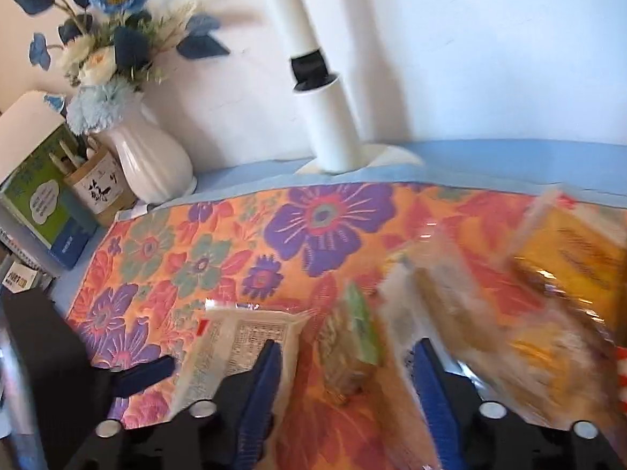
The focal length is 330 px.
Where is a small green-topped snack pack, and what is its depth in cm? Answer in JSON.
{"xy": [349, 345], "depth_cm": 17.7}
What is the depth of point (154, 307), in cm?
30.2
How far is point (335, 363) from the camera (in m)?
0.185
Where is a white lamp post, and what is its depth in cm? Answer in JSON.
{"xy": [326, 115], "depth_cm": 27.4}
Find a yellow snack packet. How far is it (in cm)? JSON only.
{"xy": [574, 254], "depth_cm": 18.8}
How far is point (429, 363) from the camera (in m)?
0.100
